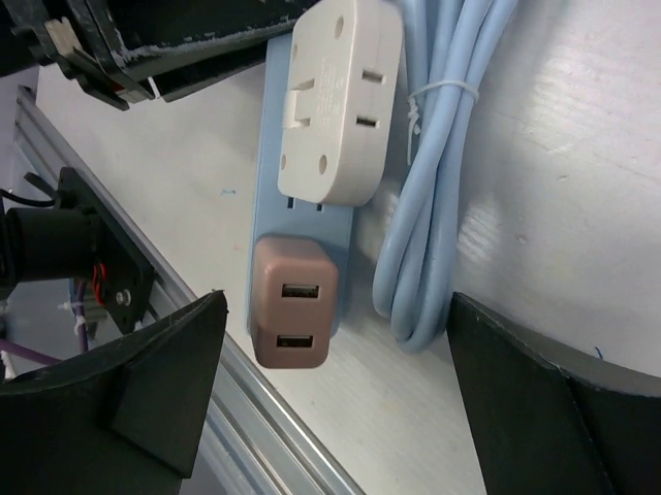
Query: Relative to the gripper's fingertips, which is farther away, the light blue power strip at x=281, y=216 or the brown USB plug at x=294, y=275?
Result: light blue power strip
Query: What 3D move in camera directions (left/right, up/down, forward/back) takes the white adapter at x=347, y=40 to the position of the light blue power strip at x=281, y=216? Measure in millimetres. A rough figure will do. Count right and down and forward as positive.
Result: -26, 46, 50
